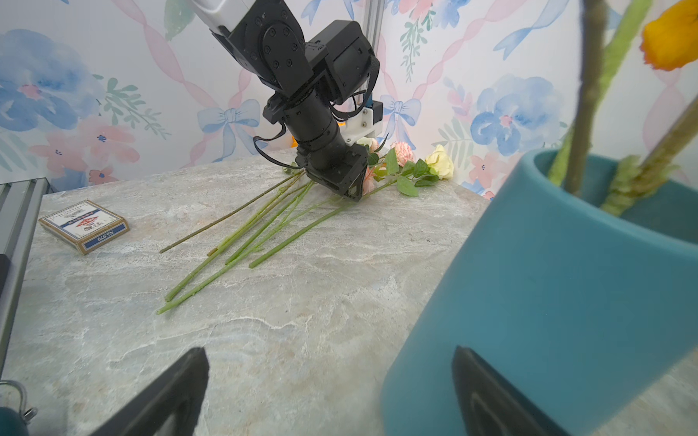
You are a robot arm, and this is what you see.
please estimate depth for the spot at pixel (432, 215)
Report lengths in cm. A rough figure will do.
49 centimeters.
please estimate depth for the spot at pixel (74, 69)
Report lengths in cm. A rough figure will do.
38 centimeters.
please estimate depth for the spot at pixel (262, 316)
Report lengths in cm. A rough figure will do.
28 centimeters.
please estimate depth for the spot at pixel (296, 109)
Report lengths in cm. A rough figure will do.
29 centimeters.
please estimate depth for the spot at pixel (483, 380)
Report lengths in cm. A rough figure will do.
7 centimeters.
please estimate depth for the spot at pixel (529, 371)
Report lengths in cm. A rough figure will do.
11 centimeters.
